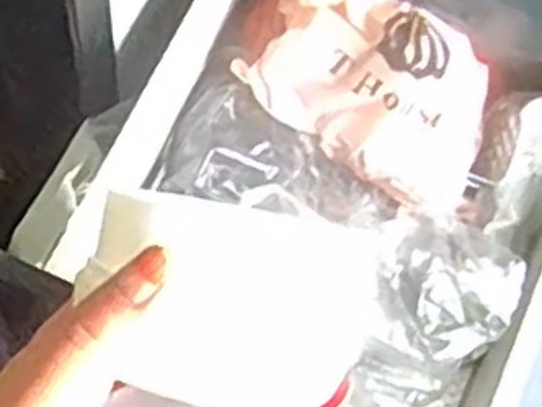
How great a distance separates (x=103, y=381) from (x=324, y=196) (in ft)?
2.302

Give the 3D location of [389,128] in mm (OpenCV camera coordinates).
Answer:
(103, -65, 891)

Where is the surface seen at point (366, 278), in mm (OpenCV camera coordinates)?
(75, 59, 797)

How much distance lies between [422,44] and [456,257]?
0.183 m

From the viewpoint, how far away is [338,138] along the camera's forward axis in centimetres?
92.2

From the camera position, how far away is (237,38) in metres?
1.006

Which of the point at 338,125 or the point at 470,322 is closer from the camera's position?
the point at 470,322

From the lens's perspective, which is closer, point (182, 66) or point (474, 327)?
point (474, 327)

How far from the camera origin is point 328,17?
2.976 feet

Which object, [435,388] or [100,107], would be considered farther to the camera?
[100,107]

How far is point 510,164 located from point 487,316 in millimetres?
161

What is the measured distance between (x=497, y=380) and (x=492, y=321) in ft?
0.175

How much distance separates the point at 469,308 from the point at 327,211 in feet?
0.663

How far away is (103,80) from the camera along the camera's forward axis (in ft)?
2.921

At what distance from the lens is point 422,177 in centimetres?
91.8

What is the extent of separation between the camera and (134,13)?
941 millimetres

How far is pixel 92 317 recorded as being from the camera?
258 millimetres

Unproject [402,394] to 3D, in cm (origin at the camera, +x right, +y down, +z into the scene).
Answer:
(10.6, 15.4, 81.5)

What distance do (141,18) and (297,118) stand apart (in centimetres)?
17.6

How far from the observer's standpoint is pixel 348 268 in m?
0.793

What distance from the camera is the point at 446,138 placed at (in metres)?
0.909
